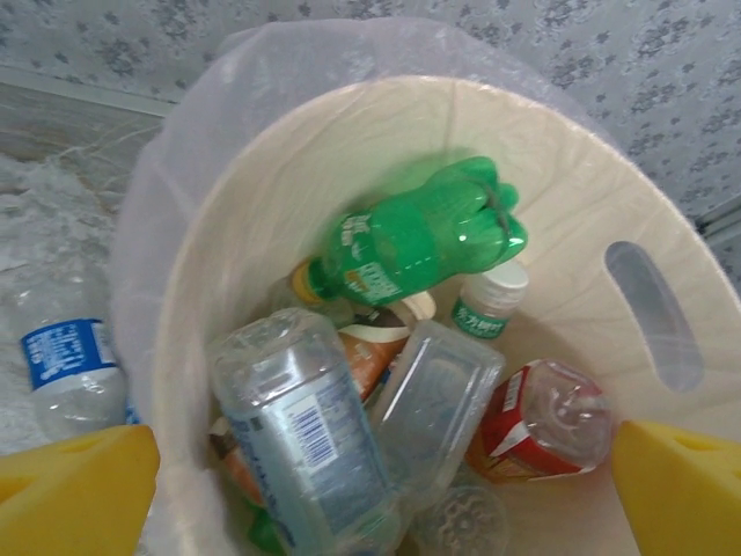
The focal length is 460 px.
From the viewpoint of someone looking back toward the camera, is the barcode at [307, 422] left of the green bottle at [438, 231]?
no
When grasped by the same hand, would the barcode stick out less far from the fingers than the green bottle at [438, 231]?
yes
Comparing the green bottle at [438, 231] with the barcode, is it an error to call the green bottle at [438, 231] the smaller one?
yes
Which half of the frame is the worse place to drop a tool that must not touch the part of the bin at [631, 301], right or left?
right
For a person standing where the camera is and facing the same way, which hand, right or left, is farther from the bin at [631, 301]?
left
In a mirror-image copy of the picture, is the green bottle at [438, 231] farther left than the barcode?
yes
